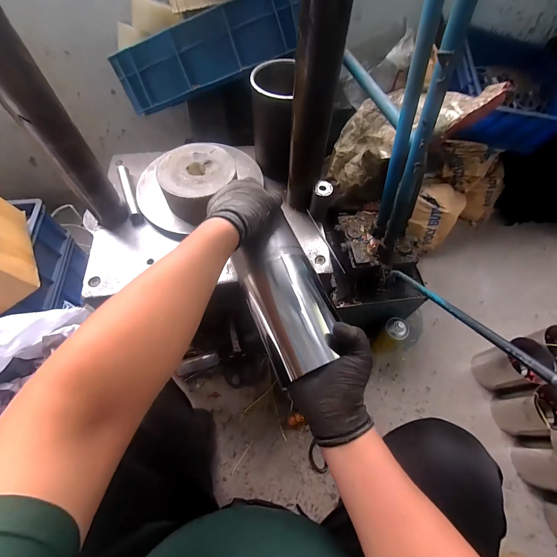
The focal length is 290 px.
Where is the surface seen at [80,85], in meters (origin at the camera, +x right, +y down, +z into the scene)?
(-0.603, -0.589, 0.877)

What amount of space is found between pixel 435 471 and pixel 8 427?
48.2cm

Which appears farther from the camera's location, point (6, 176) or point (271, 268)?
point (6, 176)

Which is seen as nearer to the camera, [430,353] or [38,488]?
[38,488]

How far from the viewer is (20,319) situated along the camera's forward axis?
1.909 ft

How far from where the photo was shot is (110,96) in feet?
2.997

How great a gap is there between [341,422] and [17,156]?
4.691 feet

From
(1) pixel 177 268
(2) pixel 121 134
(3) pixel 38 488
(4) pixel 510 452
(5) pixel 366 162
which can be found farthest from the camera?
(2) pixel 121 134

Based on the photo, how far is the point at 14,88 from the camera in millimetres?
356

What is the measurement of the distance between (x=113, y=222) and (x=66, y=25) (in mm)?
632

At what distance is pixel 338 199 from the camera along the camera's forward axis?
0.742 metres

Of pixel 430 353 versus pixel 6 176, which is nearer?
pixel 430 353

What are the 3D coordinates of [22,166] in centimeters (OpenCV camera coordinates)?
(-98.6, -43.3, 110.8)

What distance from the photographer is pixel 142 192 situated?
604mm

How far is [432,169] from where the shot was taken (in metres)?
0.982

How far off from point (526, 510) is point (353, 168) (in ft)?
3.182

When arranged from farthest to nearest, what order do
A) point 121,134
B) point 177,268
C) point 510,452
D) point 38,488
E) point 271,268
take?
point 121,134 → point 510,452 → point 271,268 → point 177,268 → point 38,488

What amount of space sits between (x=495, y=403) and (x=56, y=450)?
105.7 cm

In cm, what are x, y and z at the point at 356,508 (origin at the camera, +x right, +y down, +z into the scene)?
(8.3, 24.6, 30.7)

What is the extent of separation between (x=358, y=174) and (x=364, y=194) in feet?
0.225

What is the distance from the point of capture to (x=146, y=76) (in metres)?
0.640

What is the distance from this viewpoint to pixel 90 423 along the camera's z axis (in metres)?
0.219

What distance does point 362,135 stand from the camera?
2.348ft
